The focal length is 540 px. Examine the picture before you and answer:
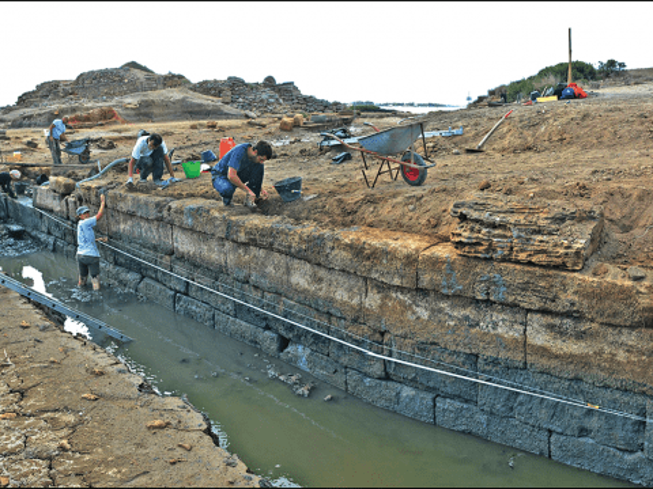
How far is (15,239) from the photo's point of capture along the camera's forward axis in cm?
1196

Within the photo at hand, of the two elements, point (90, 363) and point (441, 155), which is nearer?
point (90, 363)

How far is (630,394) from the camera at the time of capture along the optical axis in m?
3.96

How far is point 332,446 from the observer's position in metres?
4.75

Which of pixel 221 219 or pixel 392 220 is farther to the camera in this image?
pixel 221 219

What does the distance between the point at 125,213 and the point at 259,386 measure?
4.38 metres

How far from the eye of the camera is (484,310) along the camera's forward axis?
4.54 m

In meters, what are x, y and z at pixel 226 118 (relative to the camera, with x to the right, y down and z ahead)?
(-4.51, -5.71, 24.97)

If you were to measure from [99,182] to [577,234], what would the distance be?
8369 millimetres

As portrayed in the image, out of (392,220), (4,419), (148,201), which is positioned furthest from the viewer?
(148,201)

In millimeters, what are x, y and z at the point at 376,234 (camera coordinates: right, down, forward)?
(497, -102, 5384)

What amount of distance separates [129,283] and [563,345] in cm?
675

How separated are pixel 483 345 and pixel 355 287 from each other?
4.61ft

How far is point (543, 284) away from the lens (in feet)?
13.7

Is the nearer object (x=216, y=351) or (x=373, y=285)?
(x=373, y=285)

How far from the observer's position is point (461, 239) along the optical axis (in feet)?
14.8

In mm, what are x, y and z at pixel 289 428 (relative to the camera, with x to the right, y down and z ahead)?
(-339, 1693, 5027)

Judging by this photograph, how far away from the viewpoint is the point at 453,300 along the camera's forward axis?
472cm

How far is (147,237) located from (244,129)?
8.74 m

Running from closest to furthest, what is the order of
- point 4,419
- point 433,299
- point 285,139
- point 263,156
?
point 4,419, point 433,299, point 263,156, point 285,139

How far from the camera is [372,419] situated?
16.8 feet

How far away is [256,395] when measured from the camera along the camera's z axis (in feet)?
18.4

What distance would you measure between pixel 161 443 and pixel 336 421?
177 cm
